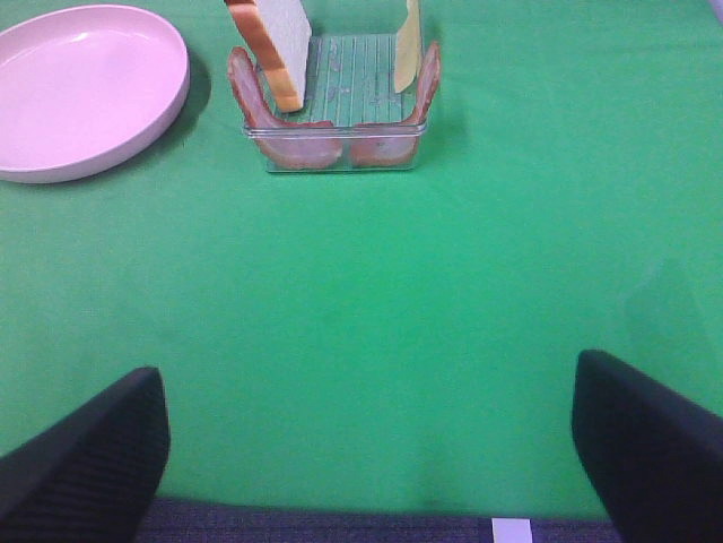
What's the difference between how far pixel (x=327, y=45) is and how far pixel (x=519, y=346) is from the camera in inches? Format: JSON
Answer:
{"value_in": 6.8}
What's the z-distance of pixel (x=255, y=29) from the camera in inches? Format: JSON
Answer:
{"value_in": 16.2}
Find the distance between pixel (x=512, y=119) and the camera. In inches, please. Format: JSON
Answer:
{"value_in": 18.1}
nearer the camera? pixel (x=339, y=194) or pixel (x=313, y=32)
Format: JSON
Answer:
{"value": "pixel (x=339, y=194)"}
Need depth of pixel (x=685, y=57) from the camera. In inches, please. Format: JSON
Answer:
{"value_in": 19.2}
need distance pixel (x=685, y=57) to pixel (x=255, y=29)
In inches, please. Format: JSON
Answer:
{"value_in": 14.2}
